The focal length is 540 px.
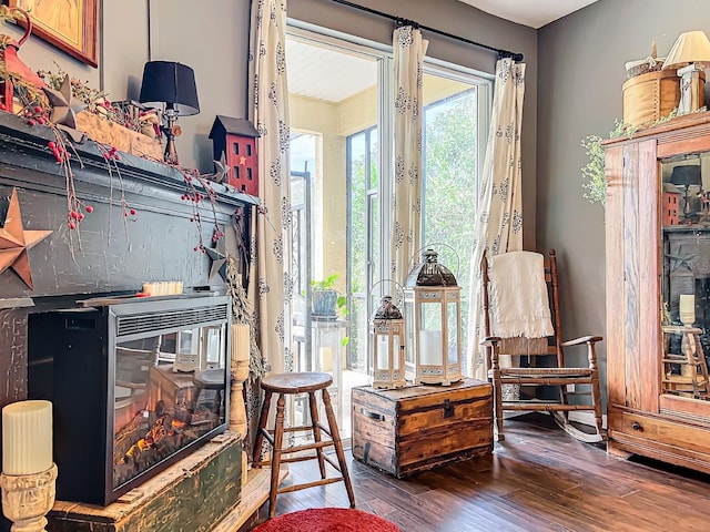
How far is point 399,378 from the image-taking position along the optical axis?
9.69 ft

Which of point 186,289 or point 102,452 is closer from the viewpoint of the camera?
point 102,452

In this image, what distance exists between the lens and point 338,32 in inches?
125

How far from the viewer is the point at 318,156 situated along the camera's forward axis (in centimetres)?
330

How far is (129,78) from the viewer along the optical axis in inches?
85.7

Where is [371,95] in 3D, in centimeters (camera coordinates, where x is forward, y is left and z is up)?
(349, -10, 110)

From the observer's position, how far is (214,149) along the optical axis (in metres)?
2.55

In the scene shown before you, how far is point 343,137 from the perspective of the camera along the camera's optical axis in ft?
11.2

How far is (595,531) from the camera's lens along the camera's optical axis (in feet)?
7.20

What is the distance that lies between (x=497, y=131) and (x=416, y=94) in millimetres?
773

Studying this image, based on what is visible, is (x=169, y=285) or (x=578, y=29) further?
(x=578, y=29)

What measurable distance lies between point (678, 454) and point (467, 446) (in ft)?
3.49

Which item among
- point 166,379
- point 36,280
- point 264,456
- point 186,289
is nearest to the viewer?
point 36,280

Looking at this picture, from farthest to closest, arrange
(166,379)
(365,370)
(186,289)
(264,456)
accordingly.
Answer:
(365,370), (264,456), (186,289), (166,379)

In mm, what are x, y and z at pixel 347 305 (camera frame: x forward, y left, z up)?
(3426, 46, -250)

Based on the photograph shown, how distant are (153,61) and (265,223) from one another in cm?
90

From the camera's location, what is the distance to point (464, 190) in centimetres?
393

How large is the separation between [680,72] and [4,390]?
3412 millimetres

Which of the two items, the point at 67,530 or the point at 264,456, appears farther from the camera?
the point at 264,456

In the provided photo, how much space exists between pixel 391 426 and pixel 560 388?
4.90 feet

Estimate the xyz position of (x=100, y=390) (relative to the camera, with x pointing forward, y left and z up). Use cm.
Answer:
(150, 71, -35)

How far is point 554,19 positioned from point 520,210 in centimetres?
142

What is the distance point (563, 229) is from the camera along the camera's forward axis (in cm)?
394
